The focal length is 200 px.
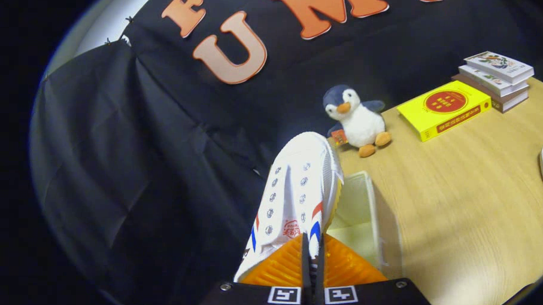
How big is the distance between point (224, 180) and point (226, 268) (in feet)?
1.729

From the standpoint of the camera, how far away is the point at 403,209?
298 millimetres

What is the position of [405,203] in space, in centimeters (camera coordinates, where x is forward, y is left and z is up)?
(30.5, -25.5, -11.7)

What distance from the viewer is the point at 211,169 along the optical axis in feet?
3.096

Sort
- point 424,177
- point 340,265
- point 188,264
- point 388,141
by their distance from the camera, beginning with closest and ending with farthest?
point 340,265, point 424,177, point 388,141, point 188,264

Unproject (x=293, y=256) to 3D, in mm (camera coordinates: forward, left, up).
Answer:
(103, -10, -73)

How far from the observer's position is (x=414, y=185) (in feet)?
1.044

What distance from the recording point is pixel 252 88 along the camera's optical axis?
2.625 feet

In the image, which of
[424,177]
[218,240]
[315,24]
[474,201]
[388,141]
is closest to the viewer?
[474,201]

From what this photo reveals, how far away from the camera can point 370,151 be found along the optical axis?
47.6 centimetres

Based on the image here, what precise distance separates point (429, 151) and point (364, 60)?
0.446m

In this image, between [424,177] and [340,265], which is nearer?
[340,265]

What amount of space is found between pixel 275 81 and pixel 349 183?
2.036ft

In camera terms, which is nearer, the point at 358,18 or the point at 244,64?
the point at 358,18

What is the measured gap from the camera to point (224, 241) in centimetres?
88.9

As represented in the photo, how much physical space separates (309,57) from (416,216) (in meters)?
0.667

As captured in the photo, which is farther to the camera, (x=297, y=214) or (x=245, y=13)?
(x=245, y=13)

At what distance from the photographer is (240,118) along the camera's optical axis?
3.080ft

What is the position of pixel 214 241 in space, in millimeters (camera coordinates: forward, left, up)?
(859, 308, -494)

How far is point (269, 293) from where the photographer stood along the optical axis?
62 mm

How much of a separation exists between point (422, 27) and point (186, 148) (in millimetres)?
1186

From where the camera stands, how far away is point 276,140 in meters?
0.957

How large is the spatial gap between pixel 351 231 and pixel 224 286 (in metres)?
0.336
